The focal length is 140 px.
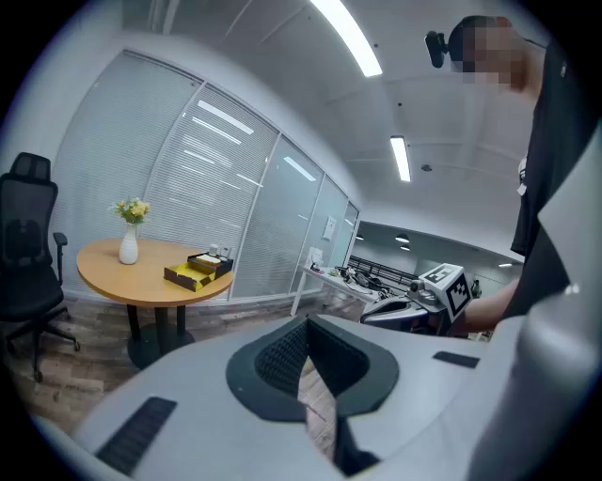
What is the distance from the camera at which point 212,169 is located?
1.215 m

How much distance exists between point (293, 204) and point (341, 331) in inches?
83.80

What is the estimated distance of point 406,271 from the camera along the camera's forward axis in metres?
3.808

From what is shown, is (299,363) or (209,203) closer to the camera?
(299,363)

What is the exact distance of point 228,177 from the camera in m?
1.352

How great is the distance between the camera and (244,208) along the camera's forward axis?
5.170ft

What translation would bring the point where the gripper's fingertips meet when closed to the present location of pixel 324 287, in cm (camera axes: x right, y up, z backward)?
(54.5, -105.3, -321.5)

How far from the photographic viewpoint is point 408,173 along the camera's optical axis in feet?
6.870

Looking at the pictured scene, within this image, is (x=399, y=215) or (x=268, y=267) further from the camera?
(x=399, y=215)

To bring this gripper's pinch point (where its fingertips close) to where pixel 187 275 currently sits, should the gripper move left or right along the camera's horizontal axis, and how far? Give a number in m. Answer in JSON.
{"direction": "left", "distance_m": 0.614}

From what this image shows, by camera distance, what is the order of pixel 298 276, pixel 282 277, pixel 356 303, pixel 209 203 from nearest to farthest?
pixel 209 203 → pixel 282 277 → pixel 298 276 → pixel 356 303

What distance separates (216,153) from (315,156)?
156.6 cm

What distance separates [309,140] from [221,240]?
199.3cm

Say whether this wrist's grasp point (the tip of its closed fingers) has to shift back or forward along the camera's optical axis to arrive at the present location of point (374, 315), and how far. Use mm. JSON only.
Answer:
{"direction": "forward", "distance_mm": 98}

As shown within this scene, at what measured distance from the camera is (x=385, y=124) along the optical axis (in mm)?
1762

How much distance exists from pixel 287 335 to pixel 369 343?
1.90 inches

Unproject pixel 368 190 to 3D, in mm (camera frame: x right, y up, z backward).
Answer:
(1932, 1506, -3803)

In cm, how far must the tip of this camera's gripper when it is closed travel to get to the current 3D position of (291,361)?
4.4

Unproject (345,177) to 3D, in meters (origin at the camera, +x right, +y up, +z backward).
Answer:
(0.970, 1.442, -2.934)

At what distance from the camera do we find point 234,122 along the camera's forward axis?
1208 millimetres

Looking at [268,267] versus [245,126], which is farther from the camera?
[268,267]

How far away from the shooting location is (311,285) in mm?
2949

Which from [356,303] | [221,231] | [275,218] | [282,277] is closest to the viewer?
[221,231]

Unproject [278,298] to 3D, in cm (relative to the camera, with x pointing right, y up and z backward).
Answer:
(-39.8, -97.4, -231.5)

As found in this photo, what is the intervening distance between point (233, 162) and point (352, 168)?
2.728 m

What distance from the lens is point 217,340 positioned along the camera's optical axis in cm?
6.4

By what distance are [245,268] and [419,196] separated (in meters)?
4.201
